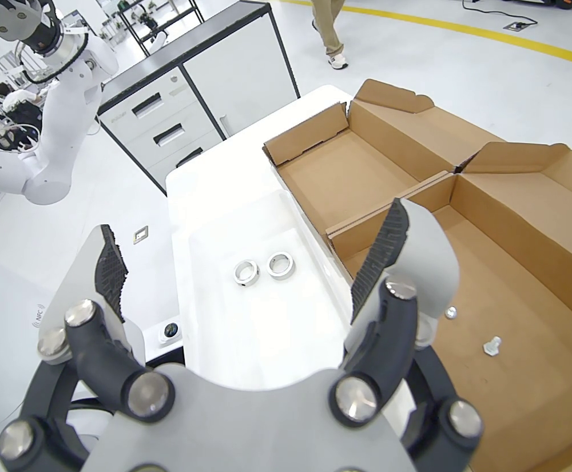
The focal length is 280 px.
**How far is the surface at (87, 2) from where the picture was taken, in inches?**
156.6

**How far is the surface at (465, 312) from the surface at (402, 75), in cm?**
199.3

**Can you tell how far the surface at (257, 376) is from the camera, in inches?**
16.1

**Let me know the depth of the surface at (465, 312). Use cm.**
37.4

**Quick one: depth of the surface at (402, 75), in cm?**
186.0

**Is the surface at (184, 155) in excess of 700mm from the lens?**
yes

